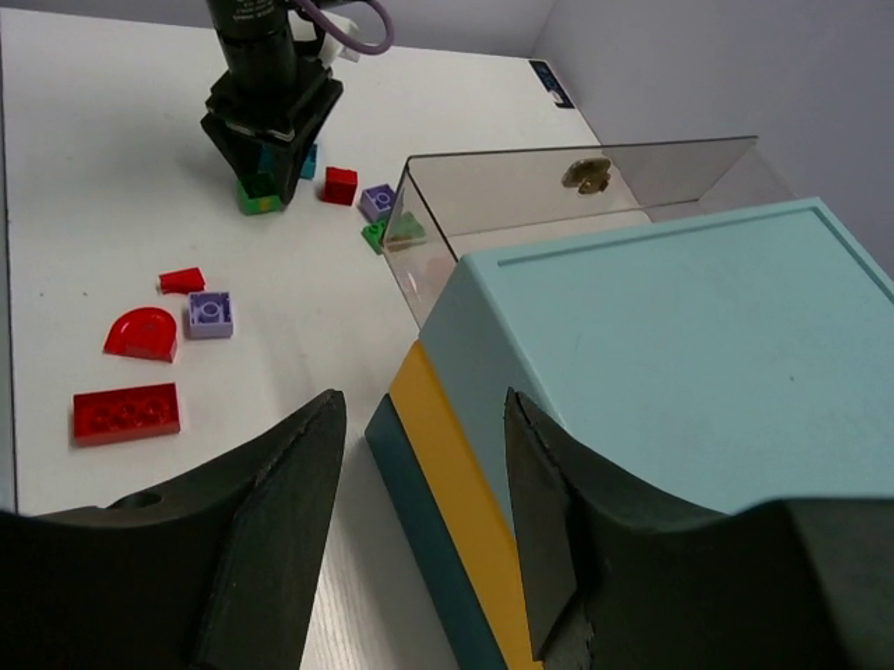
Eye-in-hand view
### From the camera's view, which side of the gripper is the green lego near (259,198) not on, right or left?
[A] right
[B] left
[A] right

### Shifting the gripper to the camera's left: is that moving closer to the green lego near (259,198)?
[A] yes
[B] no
[A] yes

